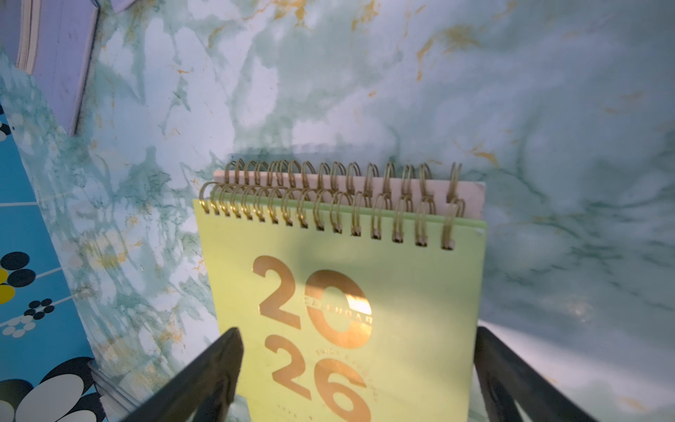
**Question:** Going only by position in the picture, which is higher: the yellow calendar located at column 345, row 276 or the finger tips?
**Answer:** the yellow calendar located at column 345, row 276

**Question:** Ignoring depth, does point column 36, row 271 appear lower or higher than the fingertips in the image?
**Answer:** higher

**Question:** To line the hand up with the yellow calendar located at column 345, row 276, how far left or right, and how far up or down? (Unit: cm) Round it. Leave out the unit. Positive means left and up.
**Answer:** [+0, +2]

